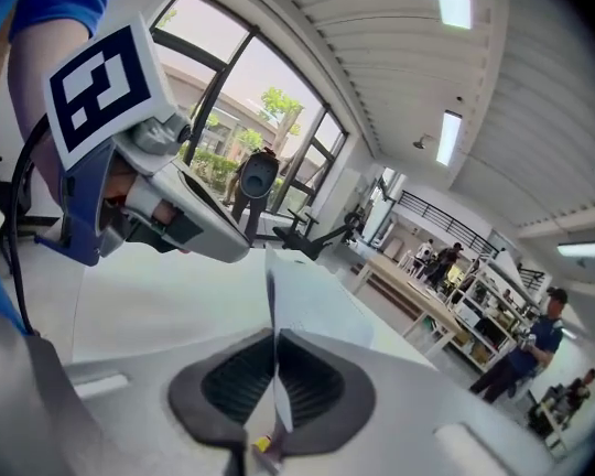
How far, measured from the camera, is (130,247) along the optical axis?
21.4 cm

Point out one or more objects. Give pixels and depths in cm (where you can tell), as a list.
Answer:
- thin page (315,296)
- white table (143,307): 15.3 cm

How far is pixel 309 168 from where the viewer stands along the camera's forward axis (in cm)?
301.0

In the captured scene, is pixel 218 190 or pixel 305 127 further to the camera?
pixel 305 127

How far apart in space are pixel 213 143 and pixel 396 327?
3580 mm

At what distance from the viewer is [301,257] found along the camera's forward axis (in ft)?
1.902

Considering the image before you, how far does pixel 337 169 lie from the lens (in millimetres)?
3224

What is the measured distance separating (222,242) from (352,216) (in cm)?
170.3

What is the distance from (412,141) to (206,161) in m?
3.511

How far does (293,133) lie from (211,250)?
111.45 inches

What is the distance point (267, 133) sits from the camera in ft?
6.955

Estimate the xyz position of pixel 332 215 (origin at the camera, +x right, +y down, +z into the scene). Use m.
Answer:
(0.687, -0.446, 3.263)

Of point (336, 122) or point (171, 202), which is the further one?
point (336, 122)

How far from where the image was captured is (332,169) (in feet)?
10.787

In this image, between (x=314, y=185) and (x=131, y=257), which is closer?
(x=131, y=257)

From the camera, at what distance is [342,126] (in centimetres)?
295.4

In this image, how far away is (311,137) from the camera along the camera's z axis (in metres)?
2.560

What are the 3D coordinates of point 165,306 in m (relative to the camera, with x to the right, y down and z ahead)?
(-0.180, 0.095, 0.176)
